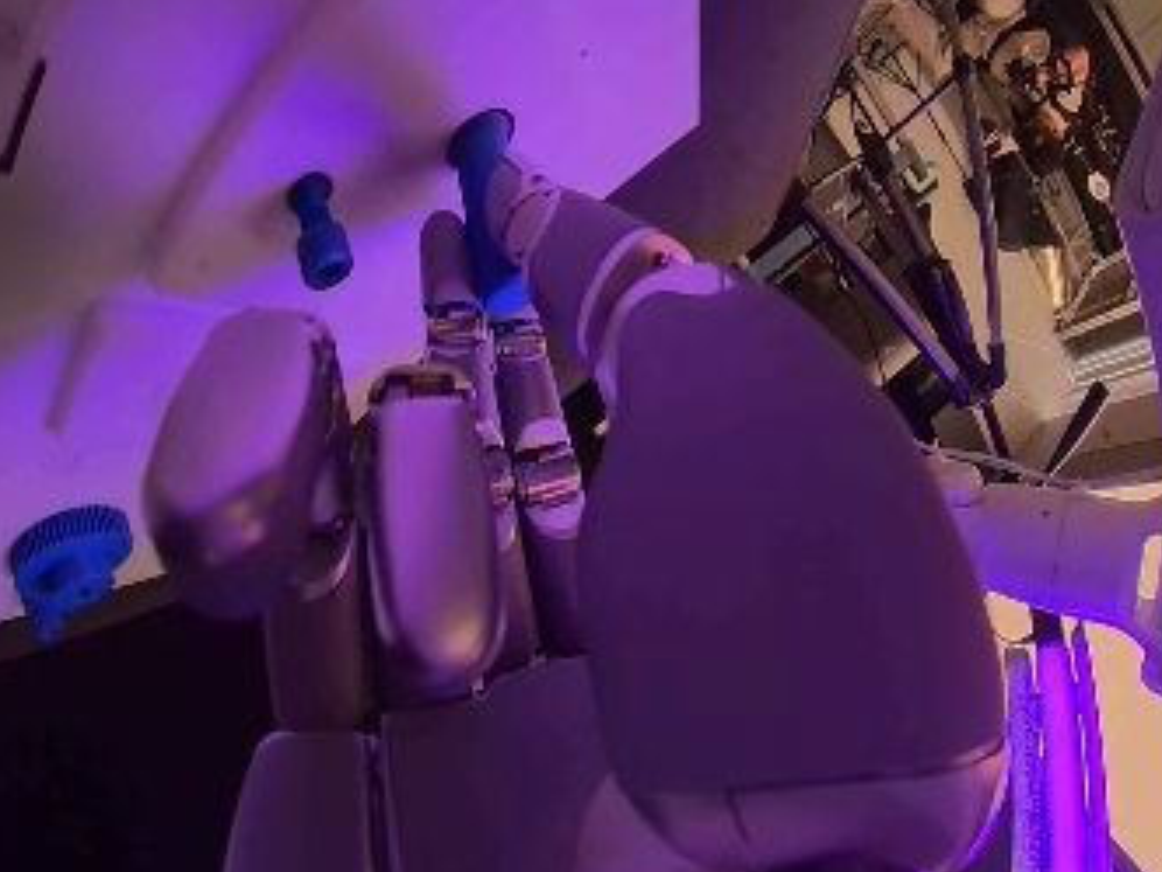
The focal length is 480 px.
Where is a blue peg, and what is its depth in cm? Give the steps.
Location: (323, 225)
Endpoints: (310, 173), (331, 290)
Size in the image = √((331 − 310)² + (290 − 173)²) = 119 px
Physical size ≈ 2.4 cm
Distance from the camera = focal length × physical size ÷ size in the image = 480 × 2.4 ÷ 119 = 9.7 cm
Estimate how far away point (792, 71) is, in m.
0.241
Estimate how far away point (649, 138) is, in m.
0.206
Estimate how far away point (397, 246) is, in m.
0.147
